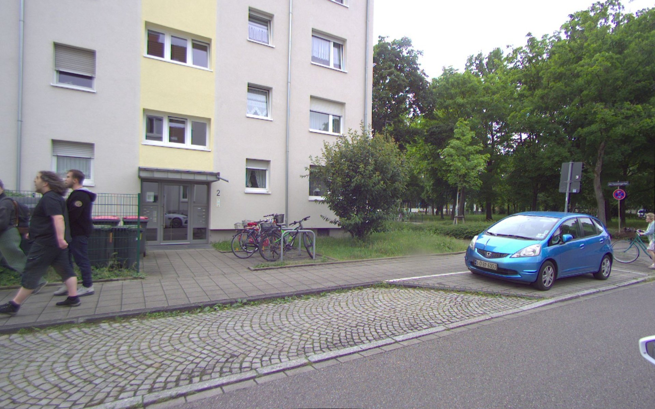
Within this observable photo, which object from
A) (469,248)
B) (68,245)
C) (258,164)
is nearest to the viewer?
(68,245)

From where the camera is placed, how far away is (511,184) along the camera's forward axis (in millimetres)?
30348

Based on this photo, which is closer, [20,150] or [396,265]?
[396,265]

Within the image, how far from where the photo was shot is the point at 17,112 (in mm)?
9238

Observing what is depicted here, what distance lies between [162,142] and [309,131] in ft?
18.2

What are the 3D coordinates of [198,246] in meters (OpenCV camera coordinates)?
(-4.26, 1.22, 10.86)

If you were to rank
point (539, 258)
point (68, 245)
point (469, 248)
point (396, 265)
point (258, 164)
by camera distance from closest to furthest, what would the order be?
1. point (68, 245)
2. point (539, 258)
3. point (469, 248)
4. point (396, 265)
5. point (258, 164)

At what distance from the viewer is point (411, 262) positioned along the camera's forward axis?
8685mm

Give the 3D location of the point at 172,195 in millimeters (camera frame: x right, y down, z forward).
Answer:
(-6374, -462, 13571)

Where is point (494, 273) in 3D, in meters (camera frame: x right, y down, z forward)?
(3.37, 1.30, 6.89)

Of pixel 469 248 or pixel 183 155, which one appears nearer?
pixel 469 248

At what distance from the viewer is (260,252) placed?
857 cm

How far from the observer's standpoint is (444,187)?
3922cm

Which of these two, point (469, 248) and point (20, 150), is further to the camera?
point (20, 150)

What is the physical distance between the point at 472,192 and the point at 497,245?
3111 cm

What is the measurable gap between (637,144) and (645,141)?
2.16 meters

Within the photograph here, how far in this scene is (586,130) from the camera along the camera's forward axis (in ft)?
68.8

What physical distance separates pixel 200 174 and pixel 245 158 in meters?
2.33

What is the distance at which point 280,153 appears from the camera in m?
13.3

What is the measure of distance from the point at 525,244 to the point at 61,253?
7.93m

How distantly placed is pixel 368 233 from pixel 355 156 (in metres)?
3.94

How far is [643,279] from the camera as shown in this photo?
7.82m

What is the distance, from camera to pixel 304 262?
26.6 feet
